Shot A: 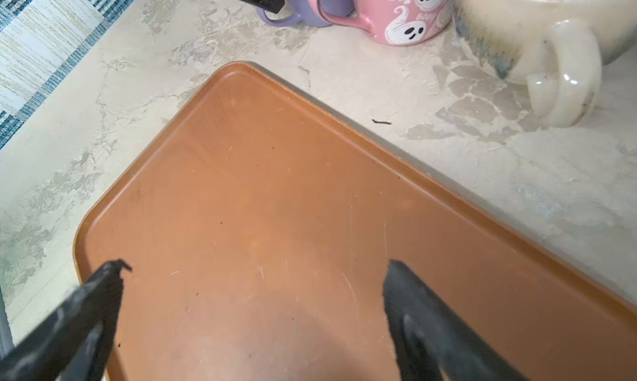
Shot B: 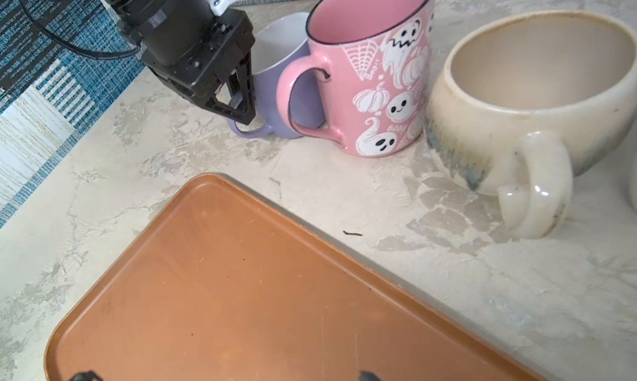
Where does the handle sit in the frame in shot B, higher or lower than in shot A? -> lower
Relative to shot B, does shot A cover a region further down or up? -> down
